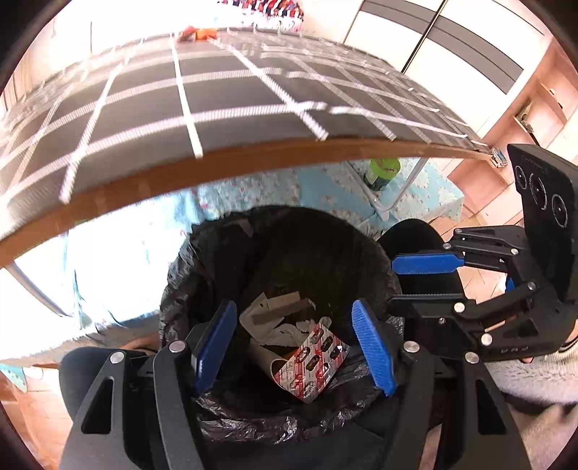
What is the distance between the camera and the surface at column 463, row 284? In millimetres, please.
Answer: 1144 millimeters.
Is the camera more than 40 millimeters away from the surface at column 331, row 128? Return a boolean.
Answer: True
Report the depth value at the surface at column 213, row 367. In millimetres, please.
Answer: 73 millimeters.
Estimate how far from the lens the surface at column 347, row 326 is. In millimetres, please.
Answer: 270 millimeters.
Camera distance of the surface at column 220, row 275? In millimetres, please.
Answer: 179 millimeters.
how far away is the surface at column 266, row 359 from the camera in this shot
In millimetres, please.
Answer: 233 millimeters.
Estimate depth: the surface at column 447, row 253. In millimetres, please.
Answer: 137 millimeters.
